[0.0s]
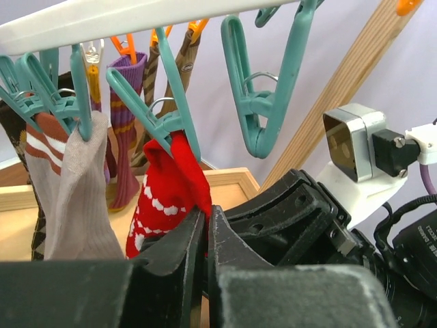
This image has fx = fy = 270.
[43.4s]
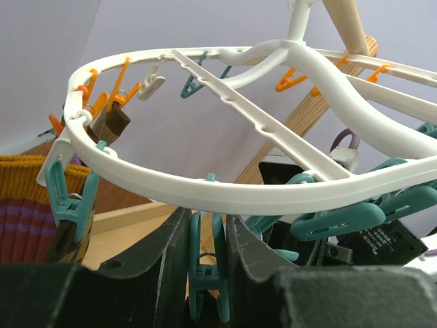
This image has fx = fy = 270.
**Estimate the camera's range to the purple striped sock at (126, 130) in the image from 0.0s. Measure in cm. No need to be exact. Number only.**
42

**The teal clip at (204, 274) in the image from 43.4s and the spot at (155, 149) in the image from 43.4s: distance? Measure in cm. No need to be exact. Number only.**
64

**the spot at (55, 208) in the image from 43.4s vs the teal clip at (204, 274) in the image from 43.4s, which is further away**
spot at (55, 208) in the image from 43.4s

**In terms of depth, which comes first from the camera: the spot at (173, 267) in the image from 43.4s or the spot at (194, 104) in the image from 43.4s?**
spot at (173, 267) in the image from 43.4s

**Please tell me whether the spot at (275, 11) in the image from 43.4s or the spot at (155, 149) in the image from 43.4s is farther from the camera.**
spot at (155, 149) in the image from 43.4s

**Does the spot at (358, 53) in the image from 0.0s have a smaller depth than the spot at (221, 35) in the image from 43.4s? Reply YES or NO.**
YES

